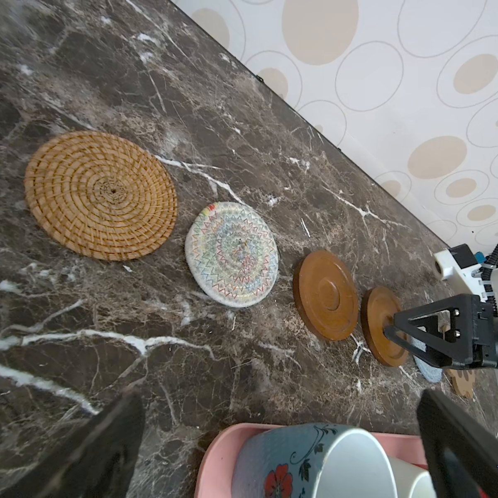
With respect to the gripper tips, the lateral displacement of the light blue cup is 0.018 m to the right.
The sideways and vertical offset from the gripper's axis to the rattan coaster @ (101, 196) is 0.142 m to the left and 0.024 m up.
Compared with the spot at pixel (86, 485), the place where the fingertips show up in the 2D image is higher.
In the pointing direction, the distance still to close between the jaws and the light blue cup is 0.032 m.
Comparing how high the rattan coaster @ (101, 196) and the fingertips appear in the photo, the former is higher.
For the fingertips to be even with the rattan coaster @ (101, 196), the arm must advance 0.158 m.
